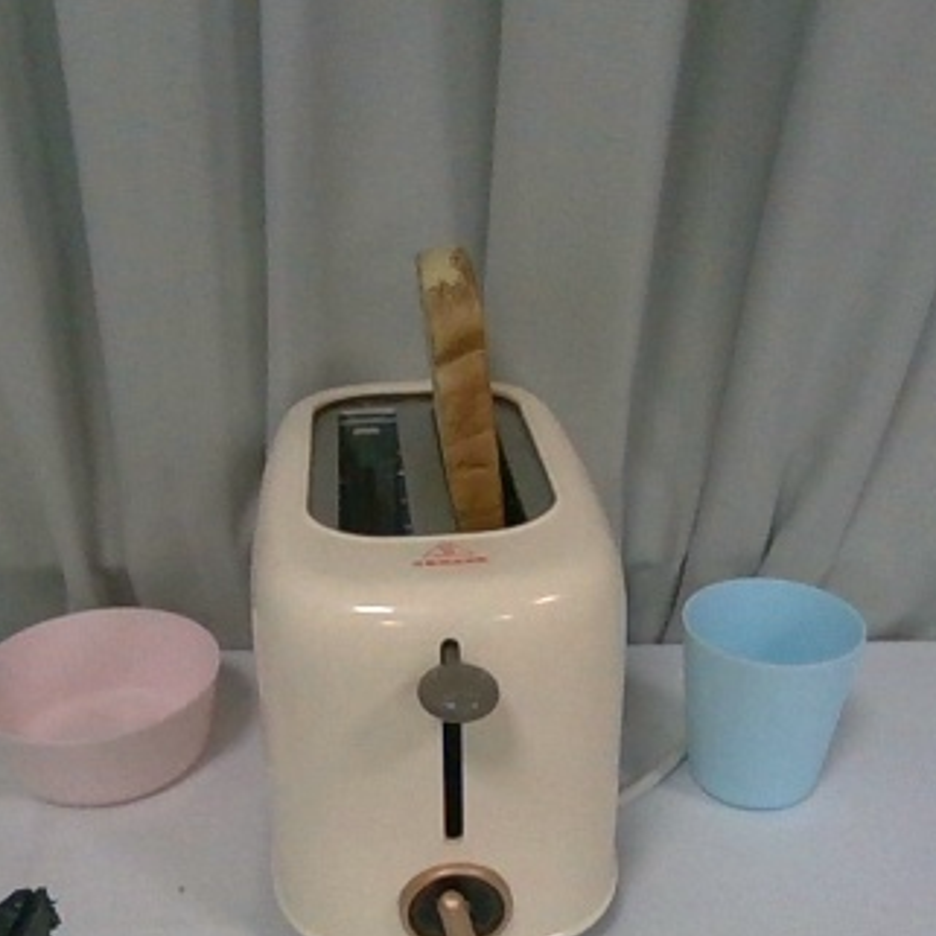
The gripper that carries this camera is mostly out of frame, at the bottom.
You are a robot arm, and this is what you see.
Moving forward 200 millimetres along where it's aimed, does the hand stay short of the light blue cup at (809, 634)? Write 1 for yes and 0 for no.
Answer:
1
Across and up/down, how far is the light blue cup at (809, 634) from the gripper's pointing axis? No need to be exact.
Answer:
Go 0.17 metres right and 0.19 metres down.
